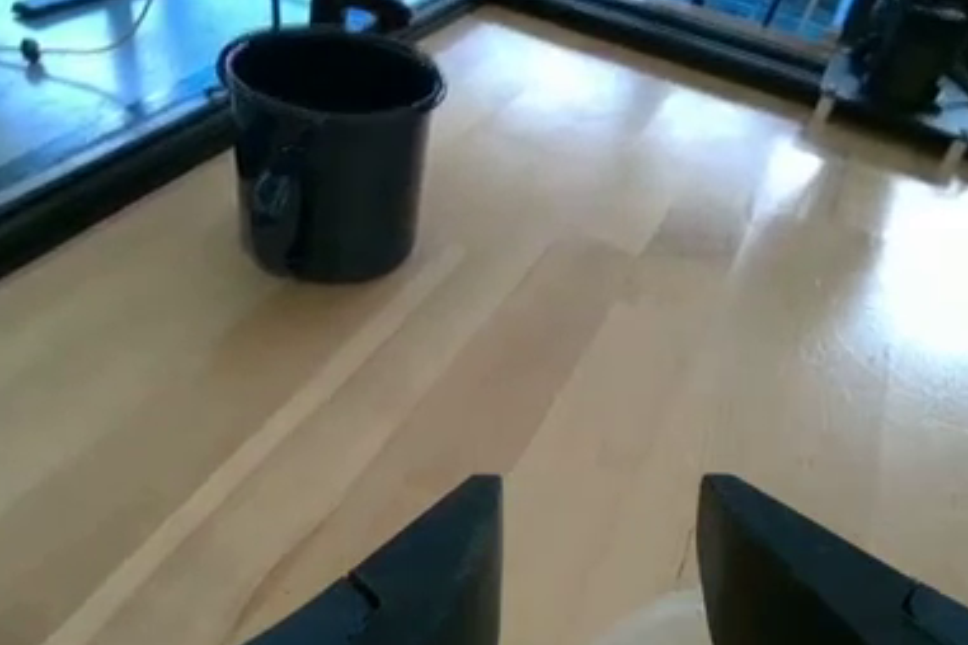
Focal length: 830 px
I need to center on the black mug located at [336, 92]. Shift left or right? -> left
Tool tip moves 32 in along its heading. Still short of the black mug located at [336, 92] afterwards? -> nope
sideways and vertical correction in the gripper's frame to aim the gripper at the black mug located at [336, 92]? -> left: 3.7 in, up: 1.8 in
